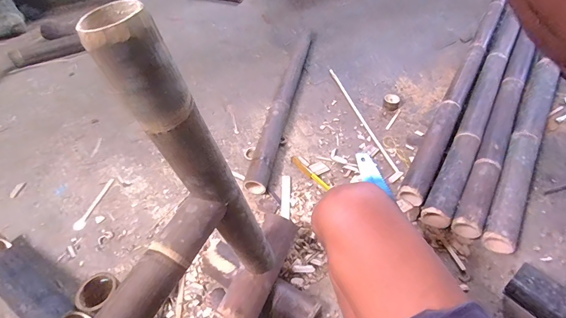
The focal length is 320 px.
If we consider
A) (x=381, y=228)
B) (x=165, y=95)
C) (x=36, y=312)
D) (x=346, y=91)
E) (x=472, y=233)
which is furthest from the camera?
(x=346, y=91)

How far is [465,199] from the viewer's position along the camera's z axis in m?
0.807

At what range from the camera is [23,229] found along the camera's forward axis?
0.862 metres

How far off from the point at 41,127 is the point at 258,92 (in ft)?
2.558

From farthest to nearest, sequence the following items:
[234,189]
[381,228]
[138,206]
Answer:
[138,206]
[234,189]
[381,228]

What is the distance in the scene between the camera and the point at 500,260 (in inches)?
29.88

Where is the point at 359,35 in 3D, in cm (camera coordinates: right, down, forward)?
(35.0, -56.0, 145.8)

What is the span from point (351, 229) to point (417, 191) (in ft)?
1.669

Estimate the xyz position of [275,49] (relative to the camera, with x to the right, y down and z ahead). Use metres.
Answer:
(-0.031, -0.476, 1.388)

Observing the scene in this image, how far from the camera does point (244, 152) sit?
1.019 metres

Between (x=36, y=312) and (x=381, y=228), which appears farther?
(x=36, y=312)

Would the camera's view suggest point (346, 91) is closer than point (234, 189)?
No

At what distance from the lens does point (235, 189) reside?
1.528ft

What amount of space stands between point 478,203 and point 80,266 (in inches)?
39.14

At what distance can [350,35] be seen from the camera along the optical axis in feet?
4.786

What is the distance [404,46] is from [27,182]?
1468 mm

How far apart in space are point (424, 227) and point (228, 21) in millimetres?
1292

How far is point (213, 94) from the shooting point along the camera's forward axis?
1.200 meters

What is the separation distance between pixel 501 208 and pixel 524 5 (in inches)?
28.08

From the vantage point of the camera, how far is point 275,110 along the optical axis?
40.92 inches

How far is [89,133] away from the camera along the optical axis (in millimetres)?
1133

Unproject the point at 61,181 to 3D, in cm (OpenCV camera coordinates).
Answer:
(-67.0, 6.9, 97.2)

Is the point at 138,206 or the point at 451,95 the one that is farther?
the point at 451,95
